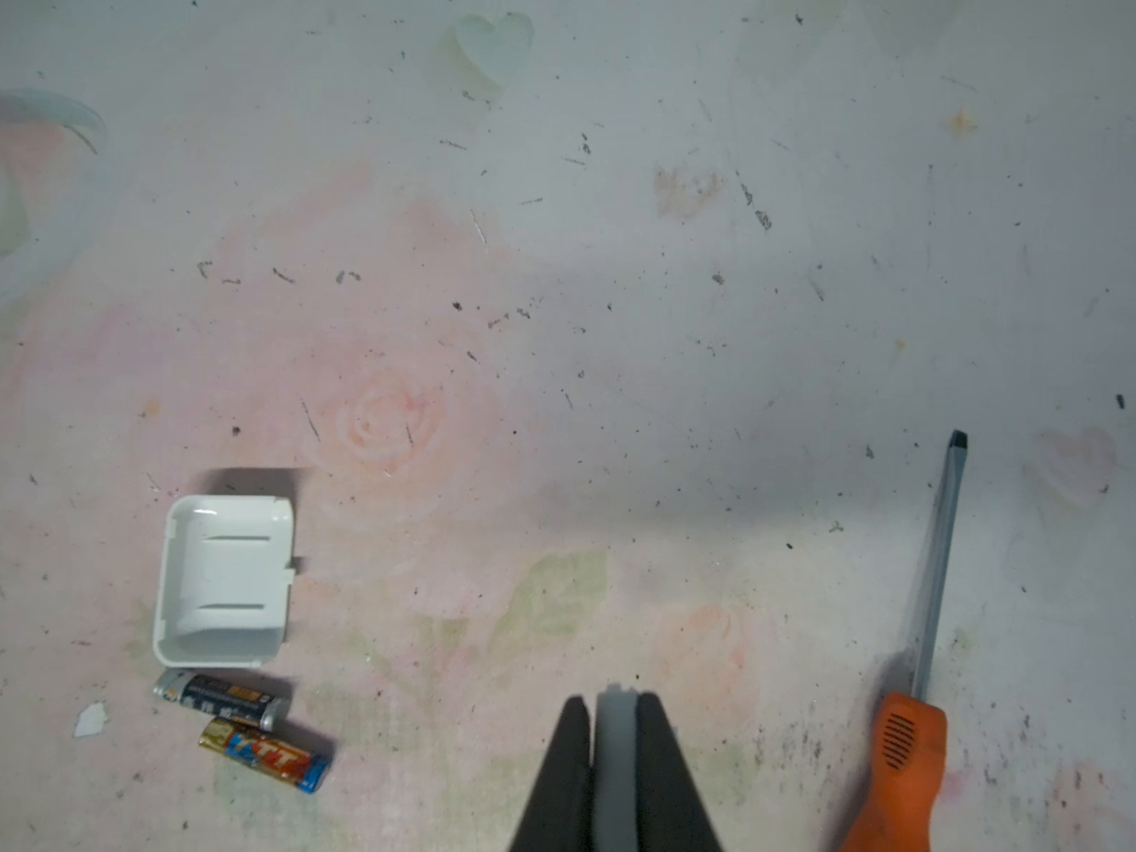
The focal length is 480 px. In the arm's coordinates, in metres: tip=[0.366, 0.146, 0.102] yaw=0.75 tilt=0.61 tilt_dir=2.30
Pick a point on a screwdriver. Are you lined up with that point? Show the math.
Screwdriver: at (899, 811)
Spot straight below the gripper: (597, 623)
Error right in the picture: about 0.102 m
Error up in the picture: about -0.056 m
Picture right, in the arm's axes = (cos(yaw), sin(yaw)) = (cos(0.75), sin(0.75)) = (0.732, 0.682)
Picture up, in the arm's axes = (-sin(yaw), cos(yaw)) = (-0.682, 0.732)
Move = error right * picture right + error up * picture up = 0.102 * (0.732, 0.682) + (-0.056) * (-0.682, 0.732) = (0.113, 0.029) m
New position = tip + move = (0.366, 0.146) + (0.113, 0.029) = (0.479, 0.175) m
Length of the move = sqrt(0.113^2 + 0.029^2) = 0.117 m
Lined up (within 0.02 m)? 0.117 >= 0.02, so no
